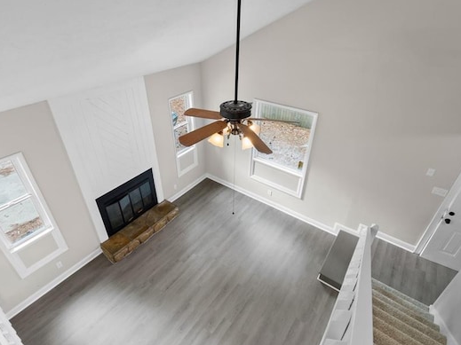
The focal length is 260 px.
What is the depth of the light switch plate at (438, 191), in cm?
397.3
